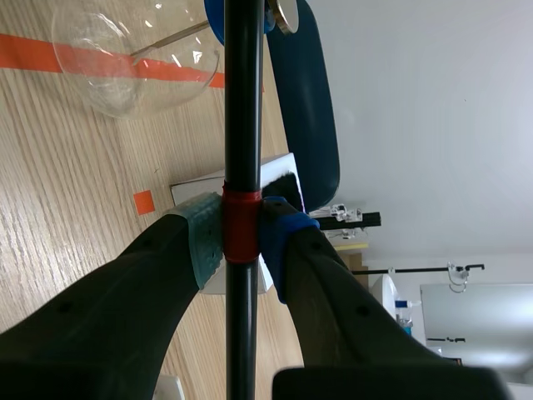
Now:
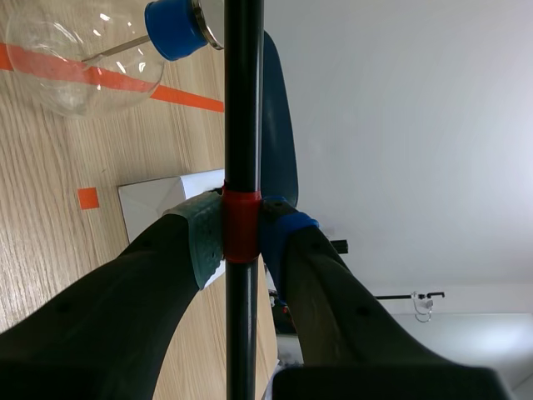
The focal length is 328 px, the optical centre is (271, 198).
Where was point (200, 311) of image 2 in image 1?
hidden
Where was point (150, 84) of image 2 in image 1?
[207, 74]
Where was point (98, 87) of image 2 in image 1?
[145, 79]
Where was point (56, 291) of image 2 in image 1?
hidden
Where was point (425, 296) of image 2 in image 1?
[464, 268]
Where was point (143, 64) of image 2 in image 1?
[200, 54]
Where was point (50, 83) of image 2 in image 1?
[98, 81]
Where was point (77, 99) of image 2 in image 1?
[125, 95]
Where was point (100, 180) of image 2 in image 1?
[153, 181]
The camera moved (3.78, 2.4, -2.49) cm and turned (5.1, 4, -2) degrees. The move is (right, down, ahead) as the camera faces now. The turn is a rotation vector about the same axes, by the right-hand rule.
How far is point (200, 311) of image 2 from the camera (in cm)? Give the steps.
Same point in image 1: hidden, so can't triangulate
Depth ≈ 44.7 cm
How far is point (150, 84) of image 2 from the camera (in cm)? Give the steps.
Same point in image 1: (207, 74)
Lens distortion: small
Corrected for the turn = (207, 74) rotated by (-5.1, -4, 2) degrees = (189, 102)
Shift in x = 189 − 150 = 39 px
Pixels from centre = 189 − 271 = -82 px
Depth = (focal length × move right − pixels from centre × move ahead) ÷ shift = (328 × 3.78 − (-82) × (-2.49)) ÷ 39 = (1239.84 − 204.18) ÷ 39 = 1035.66 ÷ 39 = 26.6 cm
